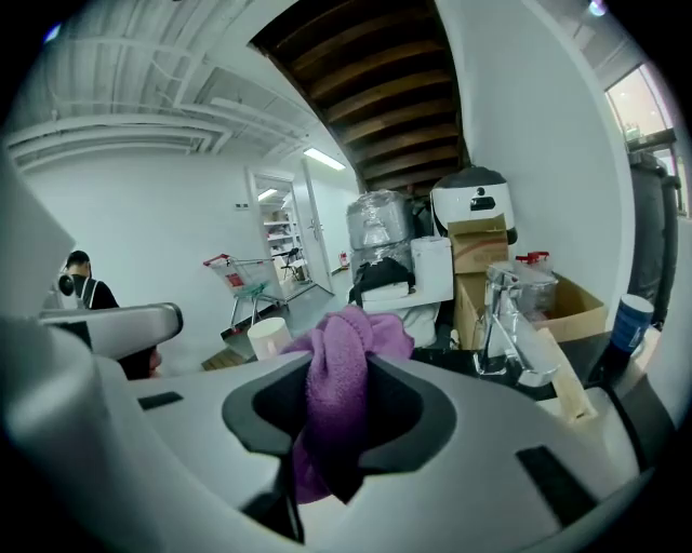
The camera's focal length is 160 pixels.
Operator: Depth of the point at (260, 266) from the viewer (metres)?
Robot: 2.01m
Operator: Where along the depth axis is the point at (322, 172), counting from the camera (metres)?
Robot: 3.46m
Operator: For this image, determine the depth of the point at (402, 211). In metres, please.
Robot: 1.19m
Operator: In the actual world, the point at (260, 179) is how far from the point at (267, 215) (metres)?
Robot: 2.46m
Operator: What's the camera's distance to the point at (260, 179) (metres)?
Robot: 2.17m
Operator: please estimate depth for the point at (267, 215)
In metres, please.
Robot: 4.42m
